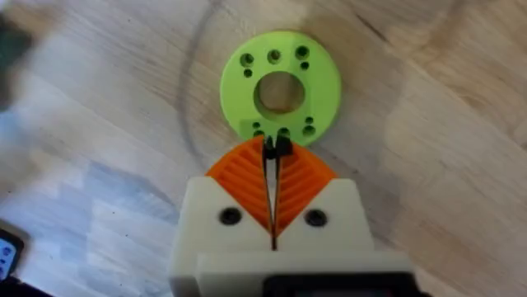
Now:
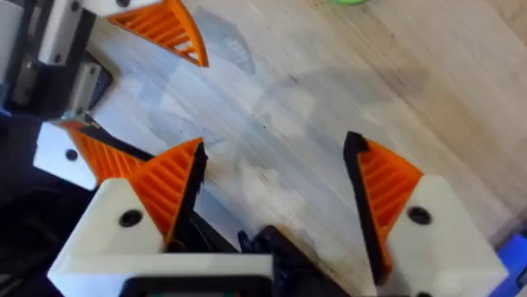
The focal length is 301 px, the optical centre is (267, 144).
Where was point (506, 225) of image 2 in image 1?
out of view
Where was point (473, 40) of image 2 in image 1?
[469, 165]
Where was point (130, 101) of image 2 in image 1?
[52, 261]
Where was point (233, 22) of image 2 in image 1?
[142, 174]
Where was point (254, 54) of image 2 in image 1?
[179, 206]
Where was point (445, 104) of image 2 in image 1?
[434, 238]
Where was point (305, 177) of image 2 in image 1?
out of view
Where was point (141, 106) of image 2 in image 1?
[66, 265]
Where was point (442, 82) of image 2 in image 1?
[429, 216]
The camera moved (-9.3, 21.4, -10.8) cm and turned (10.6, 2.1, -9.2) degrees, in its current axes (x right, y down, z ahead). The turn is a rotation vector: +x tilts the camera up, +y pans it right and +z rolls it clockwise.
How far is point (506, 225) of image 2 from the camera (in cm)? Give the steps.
Same point in image 1: out of view, so can't triangulate
Depth by eye ≈ 40.0 cm
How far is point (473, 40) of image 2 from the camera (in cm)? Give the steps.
Same point in image 1: (469, 165)
Lens distortion: small
Without the rotation = (469, 165) rotated by (-10.6, -2.1, 9.2) degrees = (451, 253)
Disparity in y = 253 - 40 = 213 px
Pixels from centre = 253 - 144 = 109 px
Depth = (focal length × move down - pixels from centre × move ahead) / disparity = (301 × 21.4 - 109 × (-10.8)) / 213 = (6441.4 - (-1177.2)) / 213 = 7618.6 / 213 = 35.8 cm
